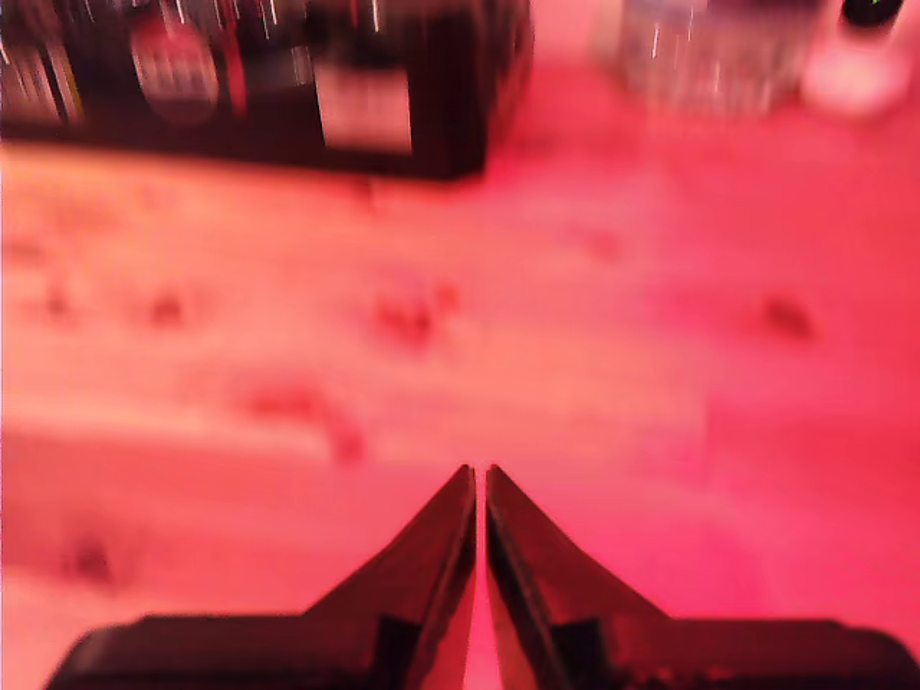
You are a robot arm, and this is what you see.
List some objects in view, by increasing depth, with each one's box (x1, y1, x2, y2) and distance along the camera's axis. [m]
1. black box: [0, 0, 533, 178]; 0.397 m
2. clear glass jar: [618, 0, 822, 115]; 0.497 m
3. white round object: [801, 40, 913, 118]; 0.506 m

